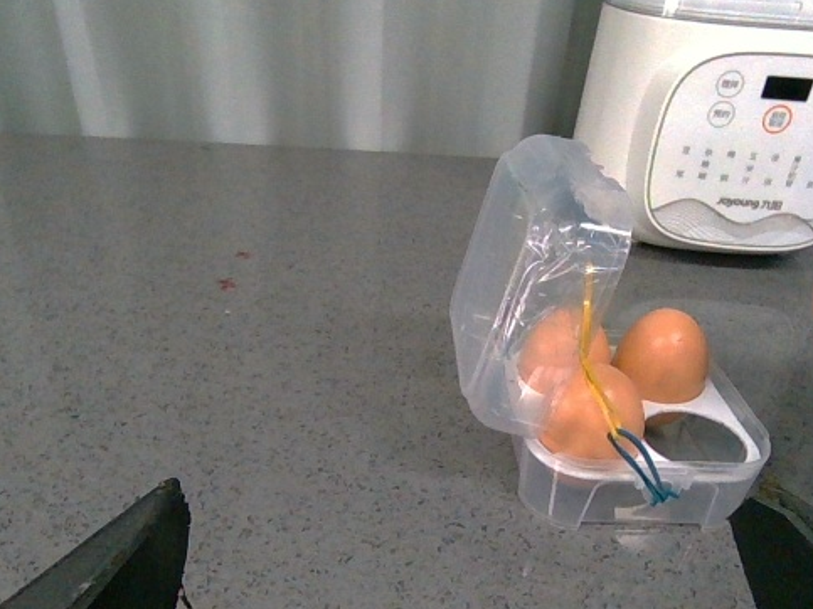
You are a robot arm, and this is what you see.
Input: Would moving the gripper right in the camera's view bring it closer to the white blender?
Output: Yes
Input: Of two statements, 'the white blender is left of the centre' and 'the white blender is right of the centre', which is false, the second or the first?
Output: The first
